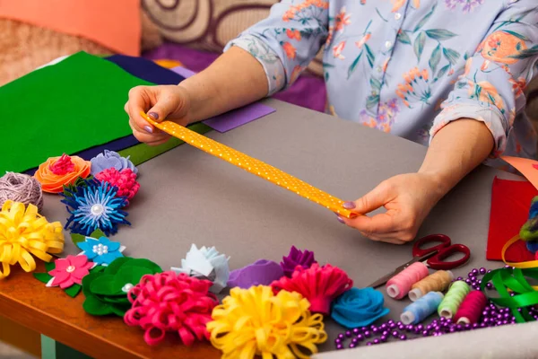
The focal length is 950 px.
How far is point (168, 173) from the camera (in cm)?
140.4
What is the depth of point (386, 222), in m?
1.234
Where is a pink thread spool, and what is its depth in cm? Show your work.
Pixel: (406, 280)
Opposite edges: (387, 293), (425, 265)
Size in pixels = √((425 - 387)² + (293 - 265)²) = 47 px
Actual size ≈ 5.8 cm
Depth = focal length · actual size / size in pixels = 950 · 5.8 / 47 = 117.2 cm
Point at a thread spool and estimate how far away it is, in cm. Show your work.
Pixel: (431, 284)
Opposite edges: (408, 294), (452, 274)
Size in pixels = √((452 - 408)² + (294 - 274)²) = 48 px
Actual size ≈ 6.0 cm
Depth = focal length · actual size / size in pixels = 950 · 6.0 / 48 = 118.8 cm
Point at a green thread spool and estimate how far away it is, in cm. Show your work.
Pixel: (453, 299)
Opposite edges: (441, 316), (464, 282)
Size in pixels = √((464 - 441)² + (316 - 282)²) = 41 px
Actual size ≈ 5.0 cm
Depth = focal length · actual size / size in pixels = 950 · 5.0 / 41 = 115.9 cm
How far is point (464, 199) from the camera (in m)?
1.381
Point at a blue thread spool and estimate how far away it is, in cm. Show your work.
Pixel: (421, 308)
Opposite edges: (402, 321), (442, 293)
Size in pixels = √((442 - 402)² + (321 - 293)²) = 49 px
Actual size ≈ 5.8 cm
Depth = focal length · actual size / size in pixels = 950 · 5.8 / 49 = 112.4 cm
